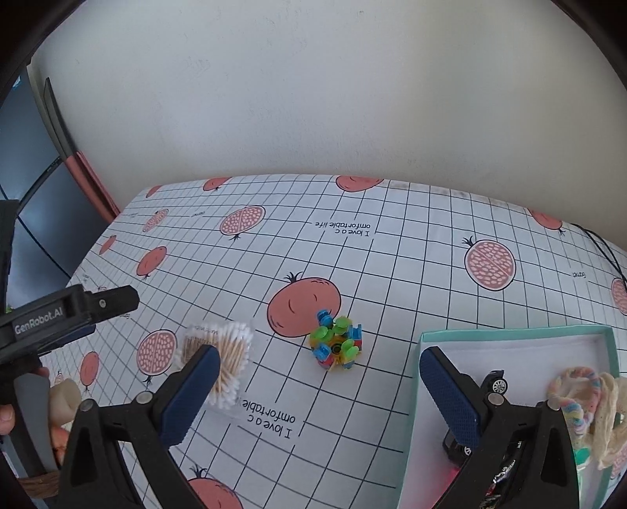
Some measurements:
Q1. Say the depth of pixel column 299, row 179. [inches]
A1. Estimated at 14.1 inches.

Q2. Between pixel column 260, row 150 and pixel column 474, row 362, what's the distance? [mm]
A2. Somewhere around 487 millimetres.

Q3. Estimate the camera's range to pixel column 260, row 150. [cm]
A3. Maybe 42.8 centimetres.

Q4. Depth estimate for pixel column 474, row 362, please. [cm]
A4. It's roughly 15.4 centimetres from the lens.

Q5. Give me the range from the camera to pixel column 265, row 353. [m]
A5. 0.203 metres from the camera.

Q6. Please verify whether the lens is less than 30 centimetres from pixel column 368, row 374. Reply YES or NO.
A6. YES

